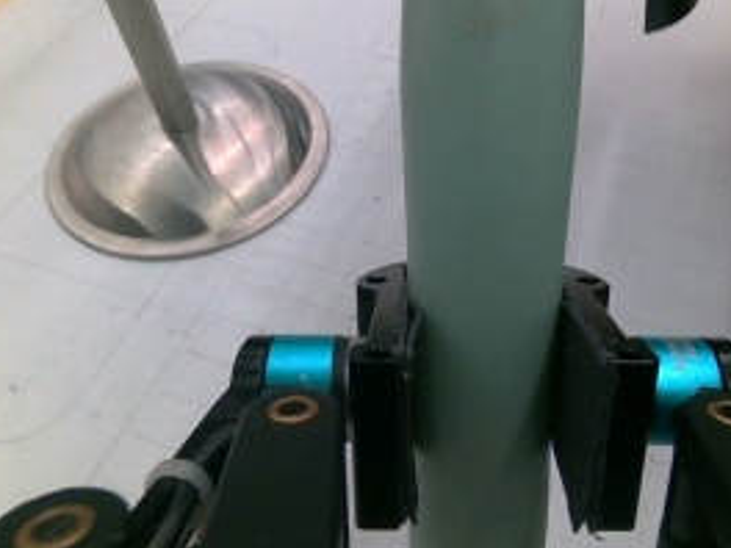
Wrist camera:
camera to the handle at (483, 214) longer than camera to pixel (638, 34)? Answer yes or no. no
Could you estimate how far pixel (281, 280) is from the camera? 11.1 inches
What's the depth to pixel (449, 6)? 2.8 inches
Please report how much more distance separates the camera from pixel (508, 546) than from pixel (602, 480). 0.8 inches
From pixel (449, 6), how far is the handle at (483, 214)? 1.0 inches
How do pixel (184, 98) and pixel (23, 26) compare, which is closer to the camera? pixel (184, 98)
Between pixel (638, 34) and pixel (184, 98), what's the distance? 10.9 inches
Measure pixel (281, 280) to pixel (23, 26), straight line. 11.1 inches
